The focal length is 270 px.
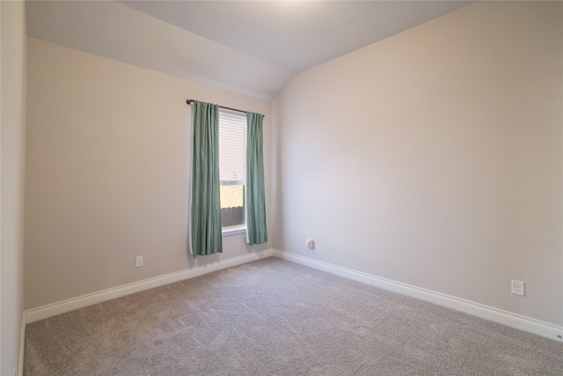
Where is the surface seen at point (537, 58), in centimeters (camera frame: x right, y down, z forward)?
(202, -102, 212)

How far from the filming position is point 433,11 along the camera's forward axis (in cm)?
251

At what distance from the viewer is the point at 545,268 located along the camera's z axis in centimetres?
210

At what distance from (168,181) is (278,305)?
188cm

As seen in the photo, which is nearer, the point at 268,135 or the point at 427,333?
the point at 427,333

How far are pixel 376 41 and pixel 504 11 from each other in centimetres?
113

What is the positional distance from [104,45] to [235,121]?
171 centimetres

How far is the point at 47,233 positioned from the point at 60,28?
1.83m

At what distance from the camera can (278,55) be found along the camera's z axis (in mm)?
3373

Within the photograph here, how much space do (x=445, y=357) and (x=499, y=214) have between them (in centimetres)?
128

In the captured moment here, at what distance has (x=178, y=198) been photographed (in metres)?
3.28

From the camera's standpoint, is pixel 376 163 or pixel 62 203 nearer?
pixel 62 203

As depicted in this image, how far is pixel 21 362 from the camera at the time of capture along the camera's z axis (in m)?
1.75

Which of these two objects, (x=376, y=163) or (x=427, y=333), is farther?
(x=376, y=163)

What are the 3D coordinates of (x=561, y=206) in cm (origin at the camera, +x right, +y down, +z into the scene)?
(213, 14, 203)

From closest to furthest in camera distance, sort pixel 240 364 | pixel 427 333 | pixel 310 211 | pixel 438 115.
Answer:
pixel 240 364
pixel 427 333
pixel 438 115
pixel 310 211

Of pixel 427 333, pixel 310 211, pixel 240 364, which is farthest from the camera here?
pixel 310 211

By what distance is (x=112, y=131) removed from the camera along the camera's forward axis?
2.77m

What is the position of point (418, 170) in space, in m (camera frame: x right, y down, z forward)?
(1.41, -0.18, 2.75)

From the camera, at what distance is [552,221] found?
2.07 m

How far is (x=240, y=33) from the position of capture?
286 centimetres

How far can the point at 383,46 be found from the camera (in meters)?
2.98

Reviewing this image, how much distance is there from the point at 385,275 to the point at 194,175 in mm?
2540
